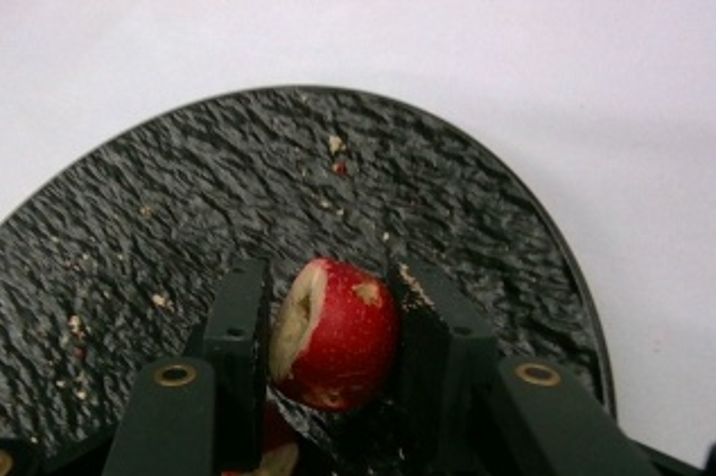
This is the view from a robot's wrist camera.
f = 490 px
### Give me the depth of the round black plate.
17.0 centimetres.

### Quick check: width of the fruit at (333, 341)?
2.3 centimetres.

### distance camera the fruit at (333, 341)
8.5 centimetres.

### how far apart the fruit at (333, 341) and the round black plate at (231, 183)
9.9 centimetres.

